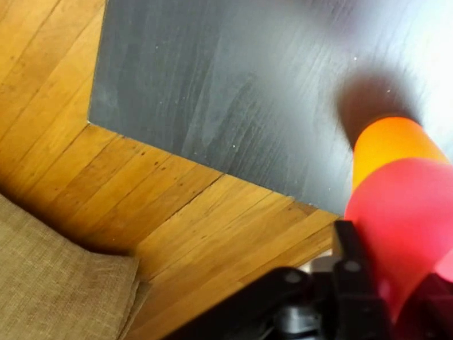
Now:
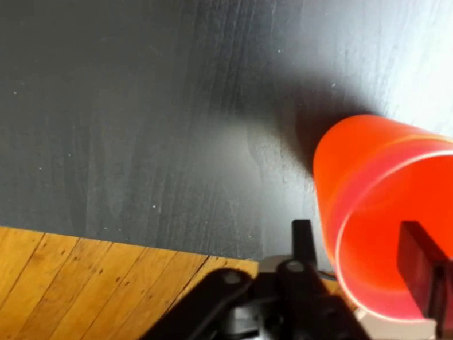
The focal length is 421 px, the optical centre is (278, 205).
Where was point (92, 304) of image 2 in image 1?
[130, 179]
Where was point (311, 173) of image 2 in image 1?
[352, 149]
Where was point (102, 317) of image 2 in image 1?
[137, 192]
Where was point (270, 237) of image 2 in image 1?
[310, 185]
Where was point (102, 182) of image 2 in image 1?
[201, 121]
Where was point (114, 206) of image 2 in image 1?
[206, 140]
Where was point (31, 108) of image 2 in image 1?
[165, 60]
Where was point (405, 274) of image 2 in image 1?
on the gripper
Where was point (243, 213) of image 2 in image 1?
[295, 164]
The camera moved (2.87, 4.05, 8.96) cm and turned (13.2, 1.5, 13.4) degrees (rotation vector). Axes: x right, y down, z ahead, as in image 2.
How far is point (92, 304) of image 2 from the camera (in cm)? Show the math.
In image 1: (130, 179)
Lens distortion: small
Corrected for the turn = (130, 179) rotated by (-13.2, -1.5, -13.4) degrees = (124, 314)
Parallax in x = 124 - 92 = 32 px
Pixels from centre = 124 - 278 = -154 px
Depth = (focal length * move right - pixels from centre * move ahead) / parallax = (421 * 2.87 - (-154) * 8.96) / 32 = (1208.27 - (-1379.84)) / 32 = 2588.11 / 32 = 80.9 cm
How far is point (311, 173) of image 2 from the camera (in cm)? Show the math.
In image 1: (352, 149)
Lens distortion: small
Corrected for the turn = (352, 149) rotated by (-13.2, -1.5, -13.4) degrees = (337, 231)
Parallax in y = 231 - 173 = 58 px
Pixels from centre = 231 - 205 = 26 px
Depth = (focal length * move down - pixels from centre * move ahead) / parallax = (421 * 4.05 - 26 * 8.96) / 58 = (1705.05 - 232.96) / 58 = 1472.09 / 58 = 25.4 cm
